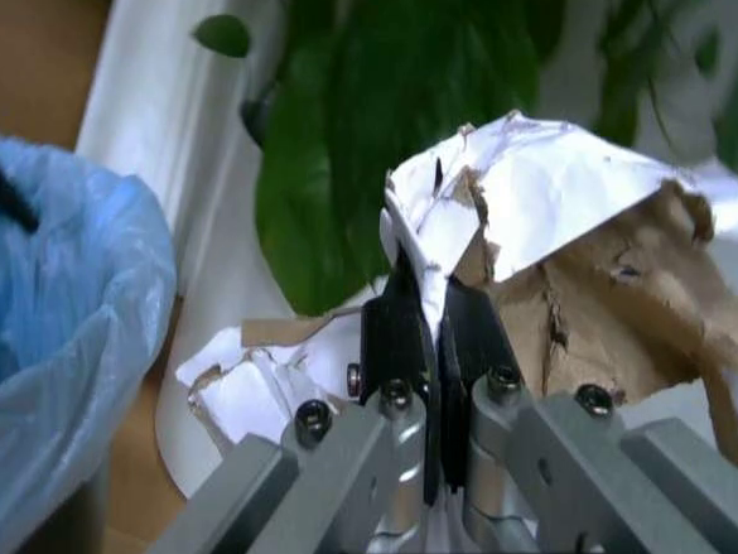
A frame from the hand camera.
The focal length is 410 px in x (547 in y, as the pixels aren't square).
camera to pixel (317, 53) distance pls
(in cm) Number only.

36.8

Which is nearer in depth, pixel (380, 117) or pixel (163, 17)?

pixel (380, 117)

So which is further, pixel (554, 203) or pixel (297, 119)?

pixel (297, 119)

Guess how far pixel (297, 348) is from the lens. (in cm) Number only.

15.0

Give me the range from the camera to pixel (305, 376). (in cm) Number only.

14.8

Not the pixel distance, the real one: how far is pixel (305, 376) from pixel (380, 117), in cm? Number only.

24.3

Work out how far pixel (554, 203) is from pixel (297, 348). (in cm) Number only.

9.6

